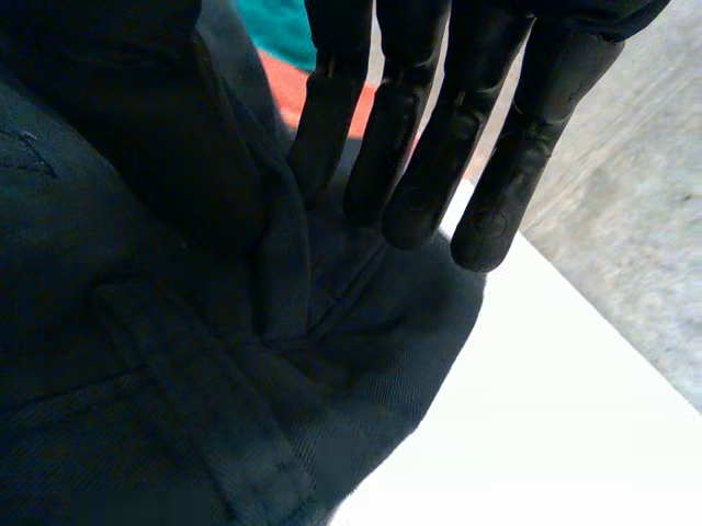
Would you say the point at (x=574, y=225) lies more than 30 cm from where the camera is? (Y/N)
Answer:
Y
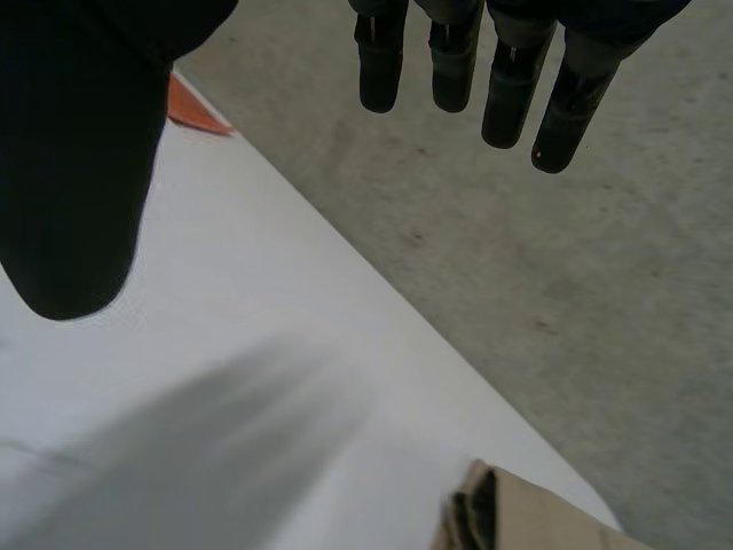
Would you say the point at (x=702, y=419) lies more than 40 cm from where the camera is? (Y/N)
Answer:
Y
